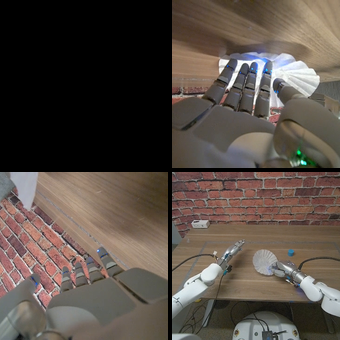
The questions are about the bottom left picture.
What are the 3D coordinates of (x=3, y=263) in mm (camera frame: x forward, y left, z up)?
(629, 571, -50)

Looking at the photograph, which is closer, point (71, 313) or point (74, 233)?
point (71, 313)

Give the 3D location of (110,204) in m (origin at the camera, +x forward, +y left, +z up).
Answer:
(0.168, -0.037, 0.070)

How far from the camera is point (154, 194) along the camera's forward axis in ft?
0.38

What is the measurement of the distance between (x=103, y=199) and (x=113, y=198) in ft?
0.06

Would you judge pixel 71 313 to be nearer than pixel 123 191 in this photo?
Yes

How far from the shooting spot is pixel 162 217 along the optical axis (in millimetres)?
132

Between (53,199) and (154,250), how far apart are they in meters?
0.31

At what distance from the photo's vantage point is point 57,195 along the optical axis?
29.4 centimetres

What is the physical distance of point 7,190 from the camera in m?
0.78

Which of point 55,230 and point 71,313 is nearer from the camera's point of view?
point 71,313

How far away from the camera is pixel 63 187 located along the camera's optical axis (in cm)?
23.1

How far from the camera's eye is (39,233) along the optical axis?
0.66 meters

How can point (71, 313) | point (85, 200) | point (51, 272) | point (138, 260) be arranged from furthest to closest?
1. point (51, 272)
2. point (138, 260)
3. point (85, 200)
4. point (71, 313)

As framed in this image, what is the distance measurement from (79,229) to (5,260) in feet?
1.97

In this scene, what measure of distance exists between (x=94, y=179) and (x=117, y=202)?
4.1 centimetres

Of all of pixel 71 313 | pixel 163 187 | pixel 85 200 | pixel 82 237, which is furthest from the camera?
pixel 82 237

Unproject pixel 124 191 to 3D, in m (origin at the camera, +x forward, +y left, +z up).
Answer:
(0.135, -0.044, 0.068)

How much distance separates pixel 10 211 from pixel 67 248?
547 mm

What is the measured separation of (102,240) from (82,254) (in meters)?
0.32

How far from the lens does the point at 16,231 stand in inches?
26.71

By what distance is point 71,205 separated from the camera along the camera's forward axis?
27.5 cm

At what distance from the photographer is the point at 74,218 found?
334 mm
